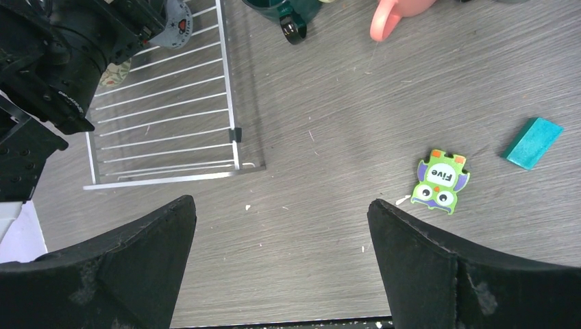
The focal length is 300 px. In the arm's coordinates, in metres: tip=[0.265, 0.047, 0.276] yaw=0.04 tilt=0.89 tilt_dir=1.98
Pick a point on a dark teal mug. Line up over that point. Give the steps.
Dark teal mug: at (291, 13)
Going straight down, the gripper lands at: (365, 169)
Gap right in the image: about -0.075 m
Gap up in the image: about 0.184 m
Image right, in the arm's axes = (cos(yaw), sin(yaw)) = (cos(0.04), sin(0.04)) = (0.999, 0.040)
Image up, in the arm's axes = (-sin(yaw), cos(yaw)) = (-0.040, 0.999)
Move = gap right * image right + gap up * image up = -0.075 * (0.999, 0.040) + 0.184 * (-0.040, 0.999) = (-0.082, 0.181) m
New position = tip + move = (0.265, 0.047) + (-0.082, 0.181) = (0.183, 0.228) m
Distance to move = sqrt((-0.082)^2 + 0.181^2) = 0.199 m
Lined up already (within 0.02 m)? 0.199 >= 0.02, so no
